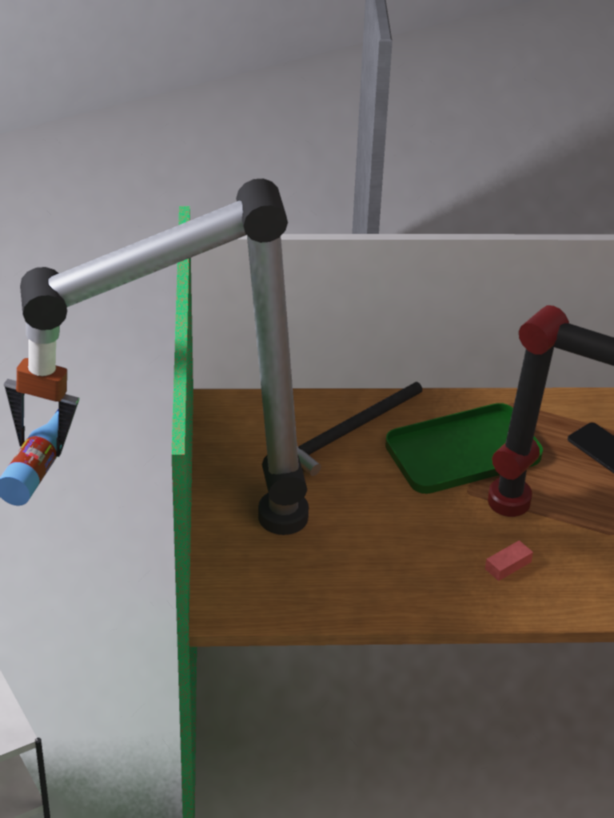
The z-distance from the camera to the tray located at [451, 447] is 3.24 m.
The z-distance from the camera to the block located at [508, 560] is 2.99 m.
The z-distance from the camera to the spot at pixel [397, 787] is 3.43 m.
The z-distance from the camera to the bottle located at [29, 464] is 2.80 m.
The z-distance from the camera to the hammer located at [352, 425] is 3.26 m.
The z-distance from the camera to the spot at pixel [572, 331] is 2.83 m.
